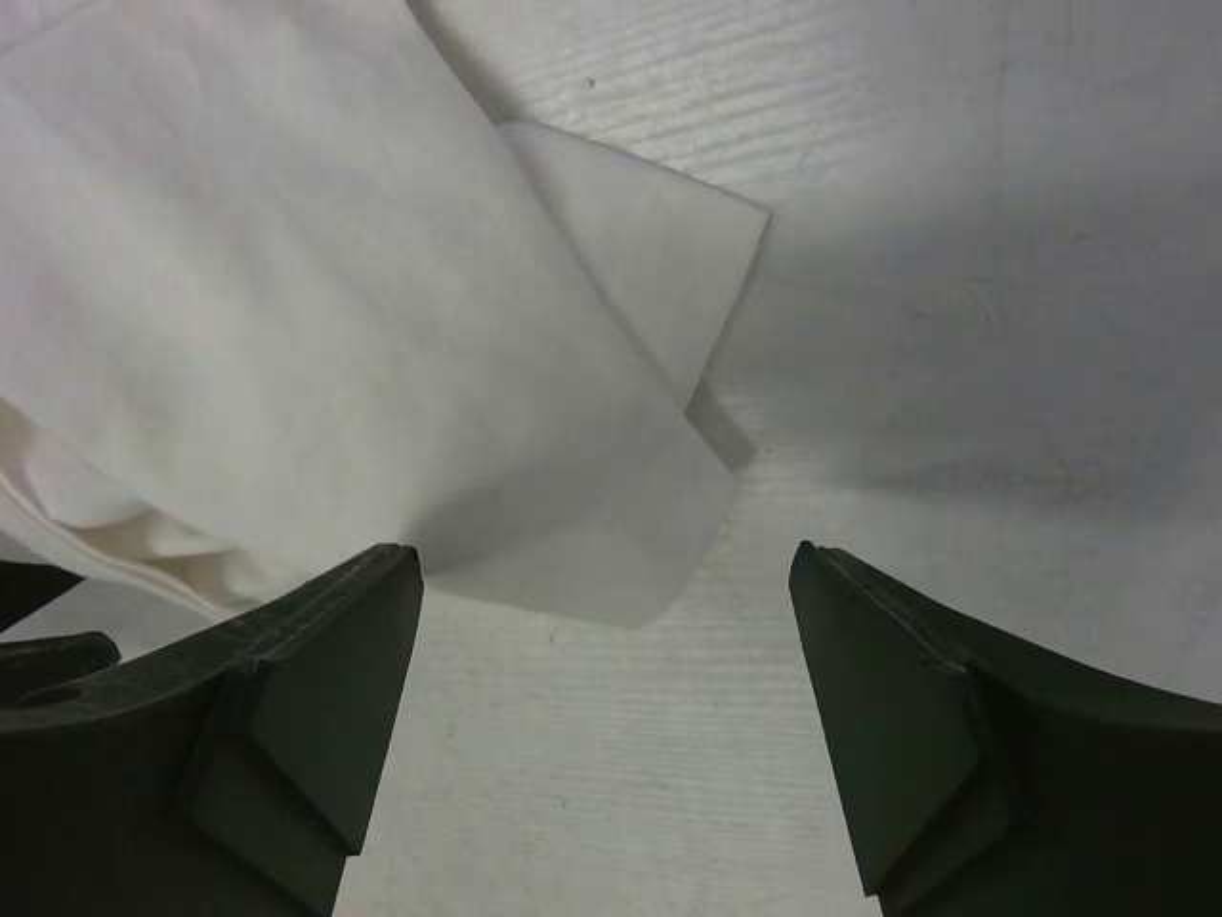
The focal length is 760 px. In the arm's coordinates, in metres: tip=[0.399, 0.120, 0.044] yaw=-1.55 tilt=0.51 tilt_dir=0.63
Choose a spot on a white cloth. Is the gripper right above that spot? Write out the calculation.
White cloth: at (319, 319)
Where the gripper would land: (644, 498)
Gap right in the image ≈ -0.060 m
Gap up in the image ≈ 0.043 m
Image right, in the arm's axes = (cos(yaw), sin(yaw)) = (cos(-1.55), sin(-1.55)) = (0.021, -1.000)
Image up, in the arm's axes = (-sin(yaw), cos(yaw)) = (1.000, 0.021)
Move = gap right * image right + gap up * image up = -0.060 * (0.021, -1.000) + 0.043 * (1.000, 0.021) = (0.042, 0.061) m
Goal = tip + move = (0.399, 0.120) + (0.042, 0.061) = (0.441, 0.181) m
Length of the move = sqrt(0.042^2 + 0.061^2) = 0.074 m
Lined up (within 0.02 m)? 0.074 >= 0.02, so no
